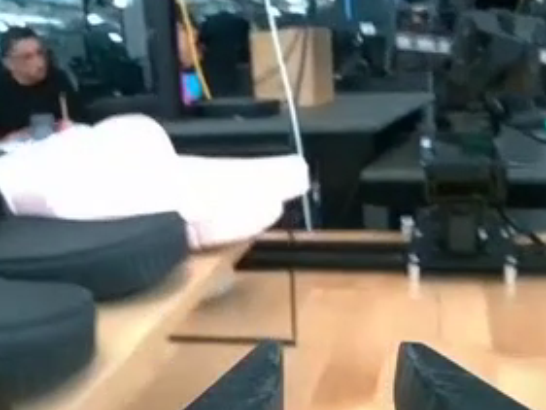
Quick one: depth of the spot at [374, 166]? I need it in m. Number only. 1.047
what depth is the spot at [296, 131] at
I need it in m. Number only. 1.061
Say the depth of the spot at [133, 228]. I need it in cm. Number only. 31.2
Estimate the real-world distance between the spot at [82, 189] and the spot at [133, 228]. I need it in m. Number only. 0.094
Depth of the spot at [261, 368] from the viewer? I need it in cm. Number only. 8.9
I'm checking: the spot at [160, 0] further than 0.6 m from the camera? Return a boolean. True
